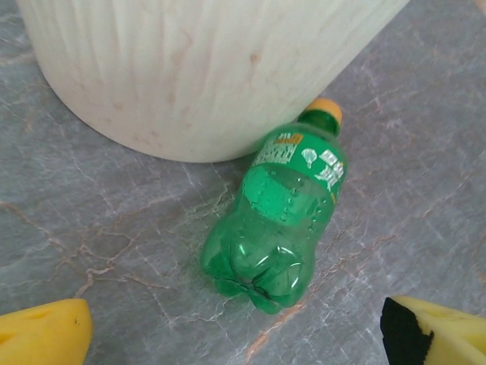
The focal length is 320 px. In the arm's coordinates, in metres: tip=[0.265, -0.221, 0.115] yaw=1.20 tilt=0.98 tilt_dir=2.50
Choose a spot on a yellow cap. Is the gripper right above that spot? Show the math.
Yellow cap: at (329, 106)
Spot straight below the gripper: (168, 336)
Error right in the image ≈ 0.098 m
Error up in the image ≈ 0.156 m
Image right, in the arm's axes = (cos(yaw), sin(yaw)) = (cos(1.20), sin(1.20)) = (0.362, 0.932)
Image up, in the arm's axes = (-sin(yaw), cos(yaw)) = (-0.932, 0.362)
Move = error right × image right + error up × image up = 0.098 × (0.362, 0.932) + 0.156 × (-0.932, 0.362) = (-0.110, 0.148) m
Target = tip + move = (0.265, -0.221) + (-0.110, 0.148) = (0.155, -0.073) m
Length of the move = √((-0.110)² + 0.148²) = 0.184 m
Lined up (within 0.02 m)? 0.184 ≥ 0.02, so no
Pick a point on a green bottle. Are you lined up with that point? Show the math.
Green bottle: at (259, 248)
Spot straight below the gripper: (168, 336)
Error right in the image ≈ 0.030 m
Error up in the image ≈ 0.036 m
Image right, in the arm's axes = (cos(yaw), sin(yaw)) = (cos(1.20), sin(1.20)) = (0.362, 0.932)
Image up, in the arm's axes = (-sin(yaw), cos(yaw)) = (-0.932, 0.362)
Move = error right × image right + error up × image up = 0.030 × (0.362, 0.932) + 0.036 × (-0.932, 0.362) = (-0.023, 0.041) m
Target = tip + move = (0.265, -0.221) + (-0.023, 0.041) = (0.242, -0.180) m
Length of the move = √((-0.023)² + 0.041²) = 0.047 m
Lined up (within 0.02 m)? 0.047 ≥ 0.02, so no
